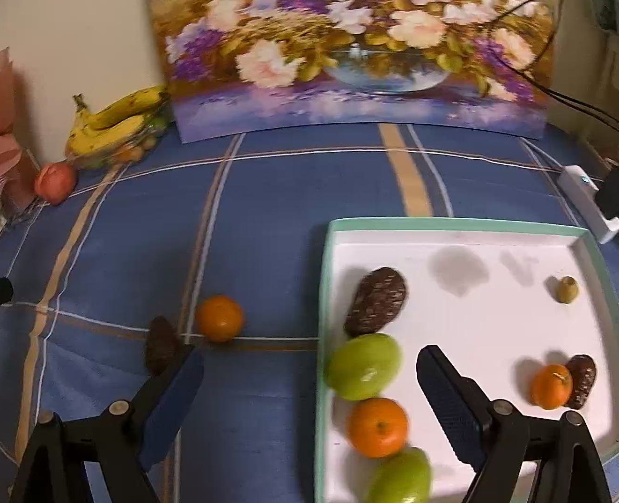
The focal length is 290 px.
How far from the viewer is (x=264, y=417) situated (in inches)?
6.90

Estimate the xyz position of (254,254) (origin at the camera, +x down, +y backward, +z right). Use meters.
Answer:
(0.003, -0.256, -0.050)

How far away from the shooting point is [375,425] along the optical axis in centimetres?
13.9

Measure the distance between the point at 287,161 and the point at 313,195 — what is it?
0.070 meters

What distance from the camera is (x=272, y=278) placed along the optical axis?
0.787ft

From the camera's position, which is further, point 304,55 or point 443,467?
point 304,55

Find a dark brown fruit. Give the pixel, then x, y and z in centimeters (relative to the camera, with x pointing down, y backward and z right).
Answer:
[161, 344], at (6.8, -18.5, -11.1)

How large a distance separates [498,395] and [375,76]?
381 millimetres

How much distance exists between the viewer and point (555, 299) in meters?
0.195

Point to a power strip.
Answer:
(591, 203)

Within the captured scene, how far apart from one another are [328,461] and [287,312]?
117 millimetres

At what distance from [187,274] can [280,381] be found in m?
0.132

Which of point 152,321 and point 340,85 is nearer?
point 152,321

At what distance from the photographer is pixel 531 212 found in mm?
257

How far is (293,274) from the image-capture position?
0.240m

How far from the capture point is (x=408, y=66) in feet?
1.013

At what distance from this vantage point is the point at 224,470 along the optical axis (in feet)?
0.498

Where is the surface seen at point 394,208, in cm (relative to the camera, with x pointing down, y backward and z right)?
(-4.2, -26.5, 8.1)

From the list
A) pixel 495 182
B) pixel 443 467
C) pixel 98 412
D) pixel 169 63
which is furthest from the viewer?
pixel 169 63
